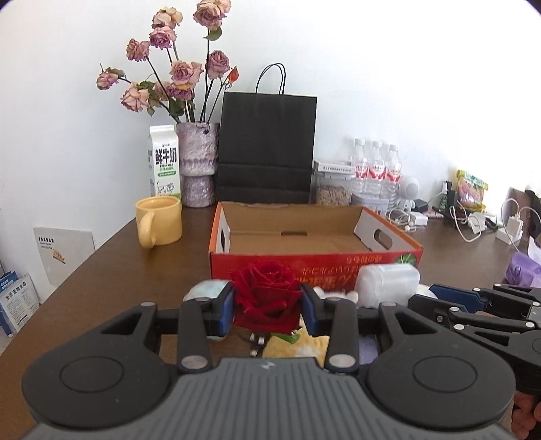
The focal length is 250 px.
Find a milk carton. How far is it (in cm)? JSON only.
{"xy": [164, 139], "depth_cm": 58.3}
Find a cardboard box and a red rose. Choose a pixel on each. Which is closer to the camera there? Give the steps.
Cardboard box: pixel (324, 243), depth: about 52.5 cm
Red rose: pixel (267, 289), depth: about 13.3 cm
Compare the depths: 13.3 < 52.5
Answer: red rose
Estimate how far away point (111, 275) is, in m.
0.355
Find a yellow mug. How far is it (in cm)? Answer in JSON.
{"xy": [158, 217], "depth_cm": 44.8}
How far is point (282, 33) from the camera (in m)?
0.620
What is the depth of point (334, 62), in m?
0.658
